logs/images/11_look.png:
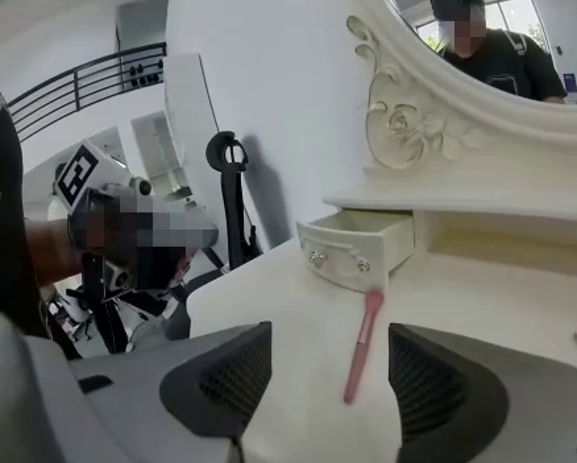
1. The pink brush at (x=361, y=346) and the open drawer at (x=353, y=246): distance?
10.5 cm
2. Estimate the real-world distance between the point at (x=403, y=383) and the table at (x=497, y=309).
15.5 cm
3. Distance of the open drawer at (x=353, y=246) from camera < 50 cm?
yes
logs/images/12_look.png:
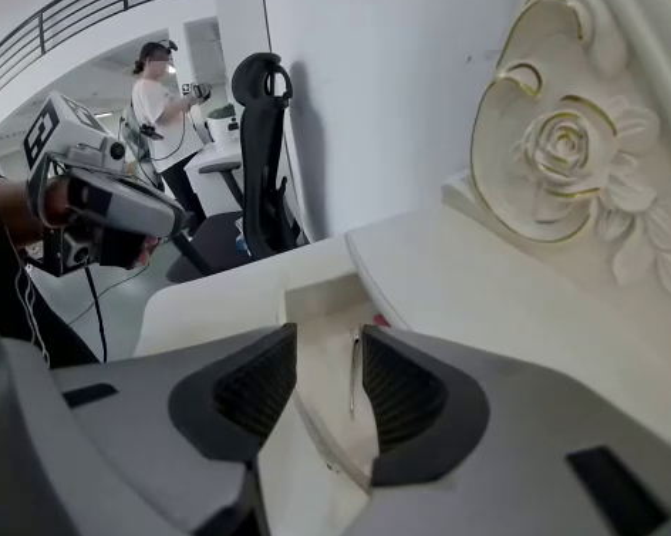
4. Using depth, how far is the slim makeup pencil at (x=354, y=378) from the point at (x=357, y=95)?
46.8 cm
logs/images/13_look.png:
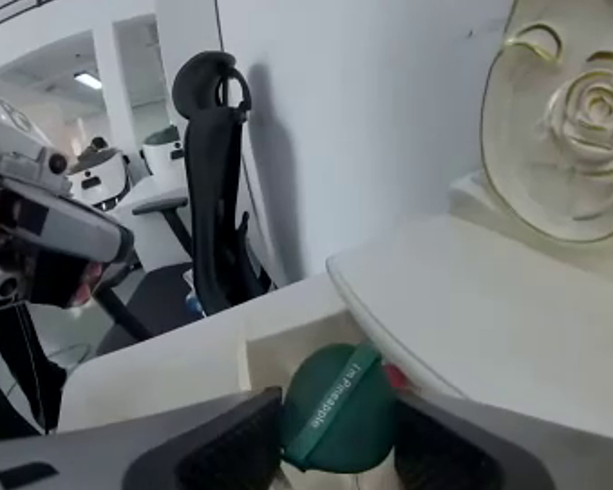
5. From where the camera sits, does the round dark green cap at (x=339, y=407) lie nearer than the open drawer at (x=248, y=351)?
yes
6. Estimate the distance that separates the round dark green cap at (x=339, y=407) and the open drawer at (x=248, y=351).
7.9 cm
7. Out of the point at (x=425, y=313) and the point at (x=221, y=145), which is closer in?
the point at (x=425, y=313)
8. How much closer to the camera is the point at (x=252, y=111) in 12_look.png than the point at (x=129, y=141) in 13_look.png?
213.9 cm
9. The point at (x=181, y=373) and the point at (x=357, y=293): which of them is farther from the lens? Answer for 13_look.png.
the point at (x=181, y=373)
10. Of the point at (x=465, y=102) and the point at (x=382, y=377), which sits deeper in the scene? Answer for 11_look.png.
the point at (x=465, y=102)
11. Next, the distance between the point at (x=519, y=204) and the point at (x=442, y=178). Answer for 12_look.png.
12.8 cm
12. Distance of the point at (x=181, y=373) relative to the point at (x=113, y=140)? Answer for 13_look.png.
329.1 cm
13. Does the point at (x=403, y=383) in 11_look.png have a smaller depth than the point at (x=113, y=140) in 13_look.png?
yes
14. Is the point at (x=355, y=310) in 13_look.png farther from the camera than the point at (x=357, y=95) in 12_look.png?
no
